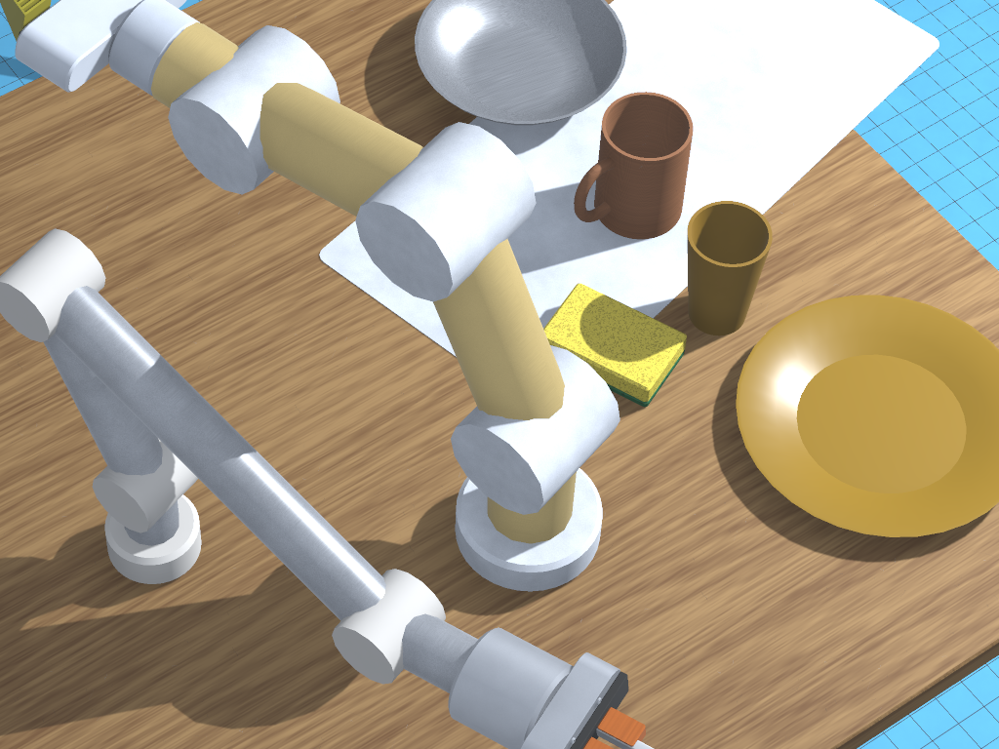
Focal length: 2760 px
What is the depth value of the bowl seen at (521, 56)?
Its depth is about 2.43m.
Estimate the distance that separates the cup seen at (725, 264) and the sponge seen at (617, 342).
The distance is about 0.11m.
Measure how far pixel (983, 57) and pixel (918, 335) are from each other.
I get 1.41m.
The bowl seen at (521, 56) is how far from the mug seen at (639, 167)?
The distance is about 0.24m.
Guess how far the cup seen at (725, 264) is from the lens.
Looks like 2.18m.
whether pixel (983, 57) is farther from the viewer than the sponge seen at (617, 342)
Answer yes or no.
yes
What's the distance to pixel (178, 169) from the camera position?
Estimated at 2.35m.
Pixel (979, 241) farther than pixel (918, 335) by?
Roughly 1.15m.
